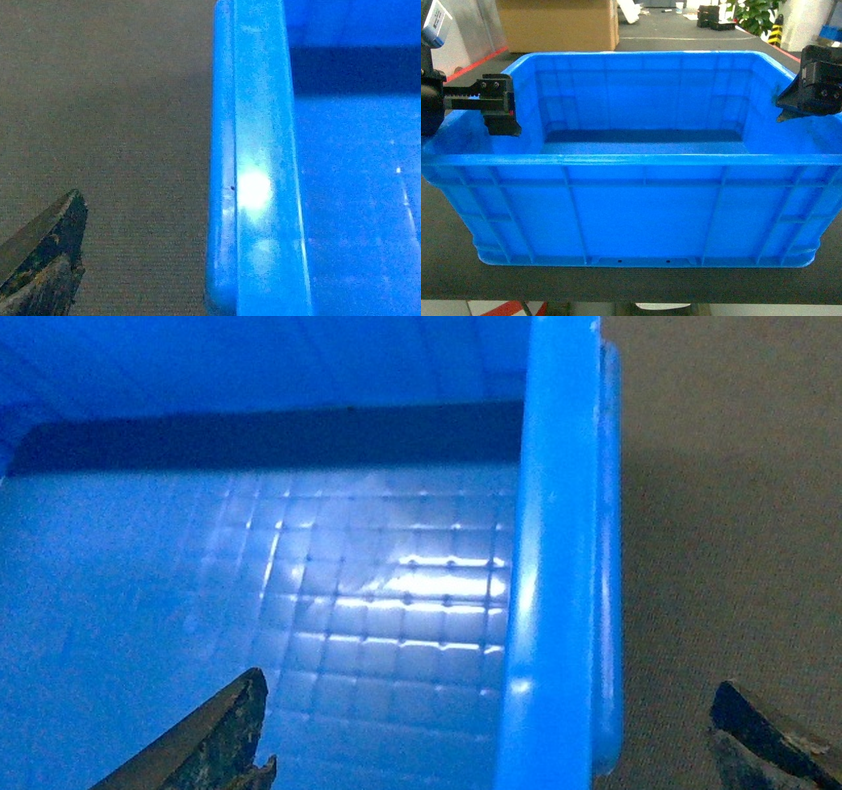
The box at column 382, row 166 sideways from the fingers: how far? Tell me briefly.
9.6 cm right.
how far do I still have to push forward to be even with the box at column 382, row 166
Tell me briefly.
That'd be 14.4 cm.
